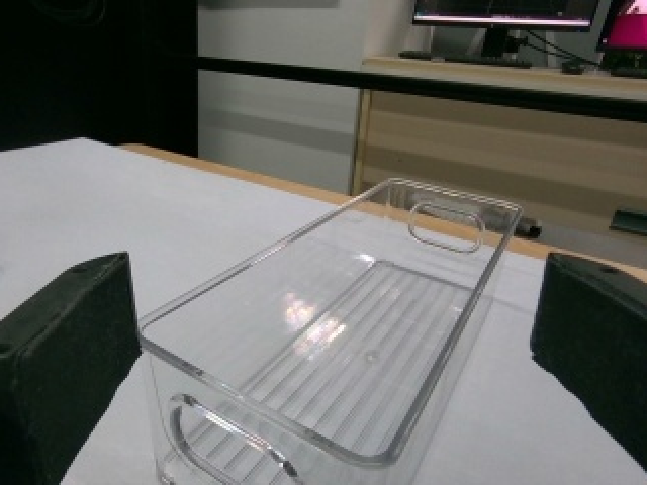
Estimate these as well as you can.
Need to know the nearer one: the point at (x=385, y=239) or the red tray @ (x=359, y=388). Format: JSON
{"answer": null}
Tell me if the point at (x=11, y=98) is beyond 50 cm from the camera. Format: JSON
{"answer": true}
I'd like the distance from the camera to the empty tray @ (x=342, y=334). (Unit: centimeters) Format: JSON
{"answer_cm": 27.6}
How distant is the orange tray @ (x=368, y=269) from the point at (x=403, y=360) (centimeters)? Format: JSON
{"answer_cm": null}
